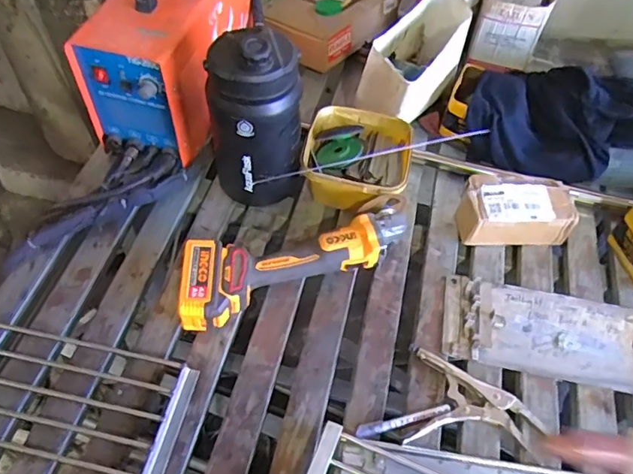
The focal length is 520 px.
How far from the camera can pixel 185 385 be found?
2.258 ft

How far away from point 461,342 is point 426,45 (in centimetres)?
58.3

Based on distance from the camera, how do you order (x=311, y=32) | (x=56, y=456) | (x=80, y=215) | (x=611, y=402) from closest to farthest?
(x=56, y=456) < (x=611, y=402) < (x=80, y=215) < (x=311, y=32)

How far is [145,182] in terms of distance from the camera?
2.764 ft

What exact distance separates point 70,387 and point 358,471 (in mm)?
394

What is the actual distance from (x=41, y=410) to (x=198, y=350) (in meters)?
0.21

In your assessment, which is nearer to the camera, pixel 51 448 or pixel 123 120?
pixel 51 448

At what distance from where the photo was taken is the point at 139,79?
2.475 ft

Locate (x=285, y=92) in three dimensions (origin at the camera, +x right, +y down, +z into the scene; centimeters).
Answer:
(-4.2, -19.7, 70.9)

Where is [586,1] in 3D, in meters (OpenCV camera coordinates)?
(0.613, -0.535, 1.186)

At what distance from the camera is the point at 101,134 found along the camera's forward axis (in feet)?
2.84

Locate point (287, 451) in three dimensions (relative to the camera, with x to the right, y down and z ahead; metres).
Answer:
(-0.036, 0.269, 0.659)

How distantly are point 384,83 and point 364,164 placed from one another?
0.14 m

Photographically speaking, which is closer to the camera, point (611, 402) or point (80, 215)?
point (611, 402)

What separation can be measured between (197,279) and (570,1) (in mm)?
1068

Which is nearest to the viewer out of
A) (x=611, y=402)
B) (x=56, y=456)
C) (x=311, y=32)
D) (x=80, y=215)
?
(x=56, y=456)

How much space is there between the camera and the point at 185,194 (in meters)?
0.88

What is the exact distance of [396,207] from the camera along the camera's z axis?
33.07 inches

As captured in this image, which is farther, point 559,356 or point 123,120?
point 123,120

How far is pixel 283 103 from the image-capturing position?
0.73 metres

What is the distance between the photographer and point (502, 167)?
924 mm

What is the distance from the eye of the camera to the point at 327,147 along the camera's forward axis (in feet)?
2.88

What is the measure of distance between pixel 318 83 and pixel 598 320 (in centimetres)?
66.2
